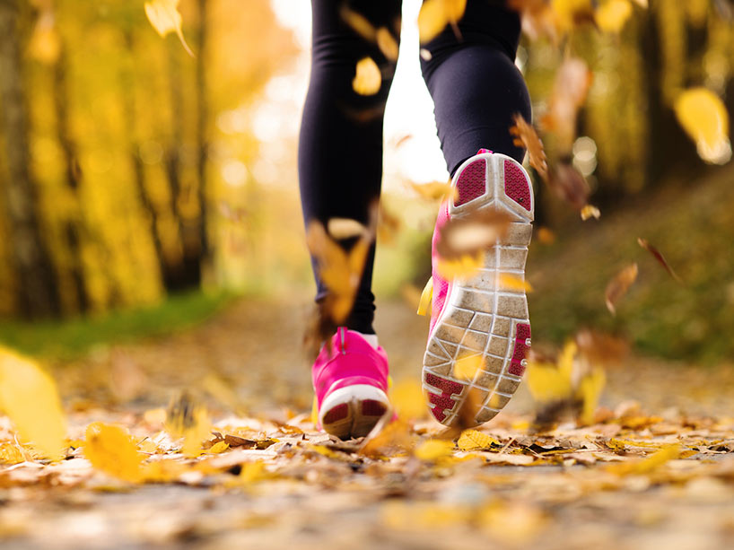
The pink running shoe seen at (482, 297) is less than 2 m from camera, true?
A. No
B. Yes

B.

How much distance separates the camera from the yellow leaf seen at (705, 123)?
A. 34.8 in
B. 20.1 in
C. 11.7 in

A.

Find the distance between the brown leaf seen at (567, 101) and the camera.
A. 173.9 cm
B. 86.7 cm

B.

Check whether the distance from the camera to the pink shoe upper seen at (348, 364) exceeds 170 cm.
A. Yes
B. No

B.

